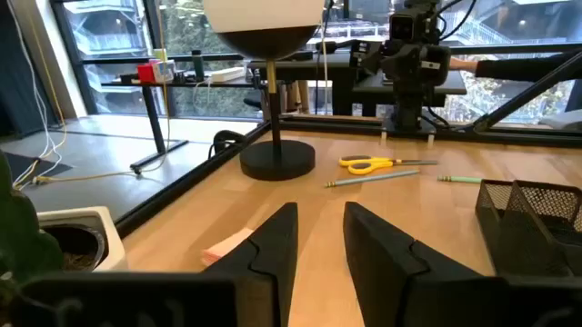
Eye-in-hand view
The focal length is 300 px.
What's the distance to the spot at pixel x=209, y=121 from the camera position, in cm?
Estimated at 375.0 centimeters.
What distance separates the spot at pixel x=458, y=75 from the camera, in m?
It's roughly 1.109 meters from the lens.
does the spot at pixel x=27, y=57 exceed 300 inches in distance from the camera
no
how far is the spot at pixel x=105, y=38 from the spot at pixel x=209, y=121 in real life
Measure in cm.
Around 180.9 centimeters, point to point.
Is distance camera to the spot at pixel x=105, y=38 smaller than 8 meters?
yes
